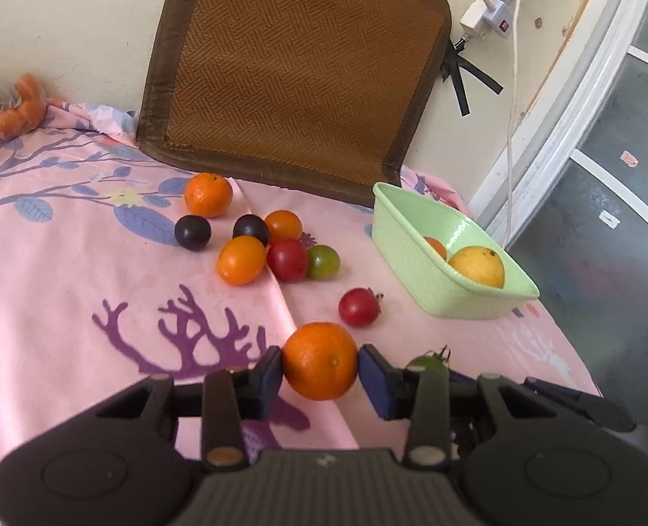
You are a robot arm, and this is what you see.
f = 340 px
Between point x=439, y=43 and point x=433, y=169, the one that lies farther from the camera is point x=433, y=169.
In this image, the depth of point x=502, y=405 is roughly 7.5 centimetres.
The scene depth at point x=573, y=358 is 36.9 centimetres.
From where the picture was taken, point x=56, y=284 is about 15.0 centimetres away.
A straight line from point x=56, y=284 to point x=439, y=43 would be 52.6 centimetres long.
